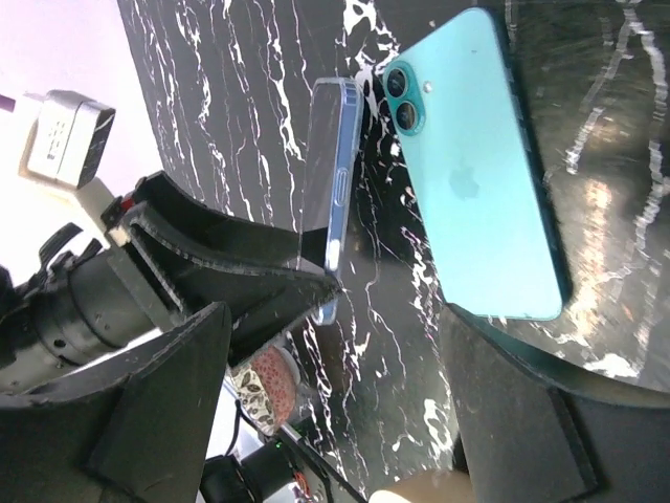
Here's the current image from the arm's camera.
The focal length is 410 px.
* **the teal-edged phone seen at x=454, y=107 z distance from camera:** 19.8 cm
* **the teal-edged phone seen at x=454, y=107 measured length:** 14.6 cm
